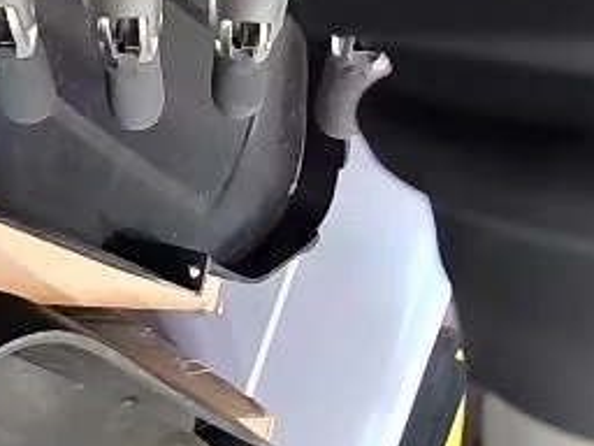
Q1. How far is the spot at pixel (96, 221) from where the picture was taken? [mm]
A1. 298 millimetres

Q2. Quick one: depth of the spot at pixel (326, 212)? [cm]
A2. 44.0 centimetres

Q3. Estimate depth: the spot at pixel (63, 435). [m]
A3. 0.241 metres

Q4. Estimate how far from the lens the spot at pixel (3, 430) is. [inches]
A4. 8.6 inches

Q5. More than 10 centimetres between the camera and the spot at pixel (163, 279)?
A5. yes

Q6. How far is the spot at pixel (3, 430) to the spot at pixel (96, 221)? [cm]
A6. 10.5 centimetres

